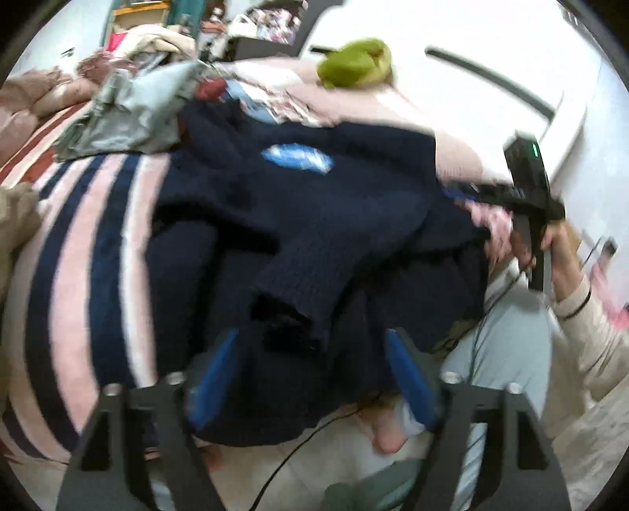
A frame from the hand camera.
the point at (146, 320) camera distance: 0.13m
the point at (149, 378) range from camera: 0.11m
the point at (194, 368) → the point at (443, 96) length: 0.95m
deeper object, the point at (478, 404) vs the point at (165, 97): the point at (165, 97)
